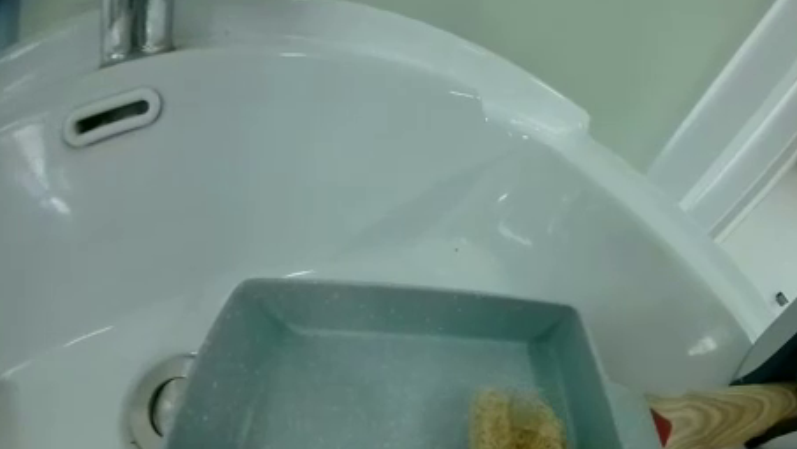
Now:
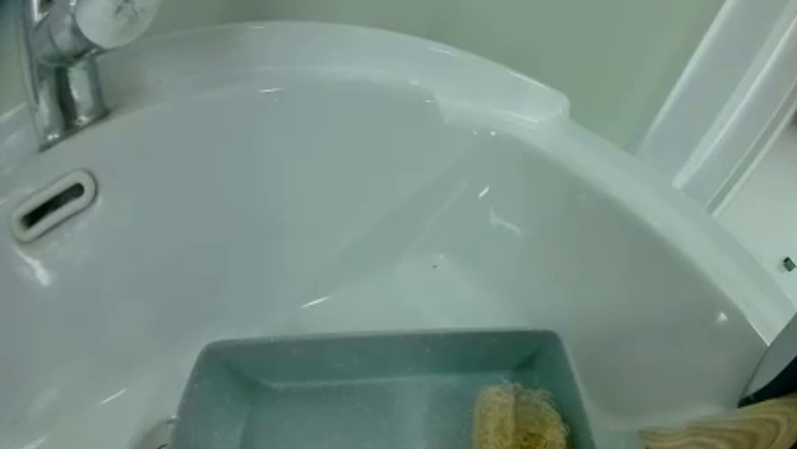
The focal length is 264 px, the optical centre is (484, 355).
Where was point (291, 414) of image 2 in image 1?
[317, 360]
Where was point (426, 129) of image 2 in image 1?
[469, 124]
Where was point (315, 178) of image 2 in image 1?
[369, 149]
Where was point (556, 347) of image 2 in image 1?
[574, 322]
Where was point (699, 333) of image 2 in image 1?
[693, 328]
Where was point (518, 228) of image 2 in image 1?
[538, 223]
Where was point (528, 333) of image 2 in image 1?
[550, 306]
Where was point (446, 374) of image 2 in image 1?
[469, 338]
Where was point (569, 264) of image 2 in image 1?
[582, 259]
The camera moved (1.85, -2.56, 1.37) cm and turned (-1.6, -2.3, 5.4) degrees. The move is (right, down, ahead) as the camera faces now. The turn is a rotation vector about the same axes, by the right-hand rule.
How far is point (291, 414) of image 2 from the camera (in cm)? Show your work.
Match in image 1: (317, 360)
Lens distortion: too large to triangulate
Depth ~ 12.8 cm
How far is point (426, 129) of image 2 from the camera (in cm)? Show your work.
Match in image 1: (469, 124)
Lens distortion: too large to triangulate
Depth ~ 15.0 cm
